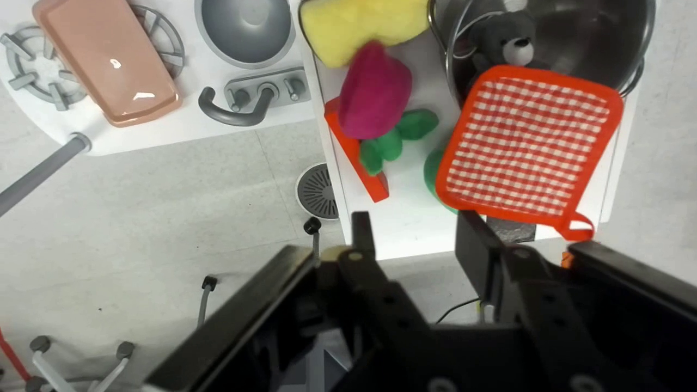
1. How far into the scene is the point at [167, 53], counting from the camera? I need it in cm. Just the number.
67.0
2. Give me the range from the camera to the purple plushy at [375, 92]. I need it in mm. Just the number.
254
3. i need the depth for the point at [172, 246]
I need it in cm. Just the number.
153.1
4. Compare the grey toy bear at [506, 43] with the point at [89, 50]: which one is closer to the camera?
grey toy bear at [506, 43]
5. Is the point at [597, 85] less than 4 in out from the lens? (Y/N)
N
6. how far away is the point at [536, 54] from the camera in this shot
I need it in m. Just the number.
0.285
